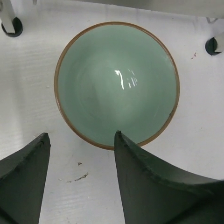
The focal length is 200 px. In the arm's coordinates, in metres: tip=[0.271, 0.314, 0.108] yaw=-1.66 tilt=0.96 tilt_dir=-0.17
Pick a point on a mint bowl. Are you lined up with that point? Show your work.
Mint bowl: pixel (117, 81)
Where the gripper would land if lowered vertically: (77, 136)
Offset right in the picture: about 0.047 m
Offset up in the picture: about 0.059 m
Picture right, in the arm's axes = (cos(yaw), sin(yaw)) = (cos(-1.66), sin(-1.66)) = (-0.089, -0.996)
Picture up, in the arm's axes = (-sin(yaw), cos(yaw)) = (0.996, -0.089)
Move = offset right * picture right + offset up * picture up = 0.047 * (-0.089, -0.996) + 0.059 * (0.996, -0.089) = (0.055, -0.052) m
Goal = tip + move = (0.271, 0.314) + (0.055, -0.052) = (0.326, 0.262) m
Distance to move = sqrt(0.055^2 + (-0.052)^2) = 0.076 m
Lined up (within 0.02 m)? 0.076 >= 0.02, so no
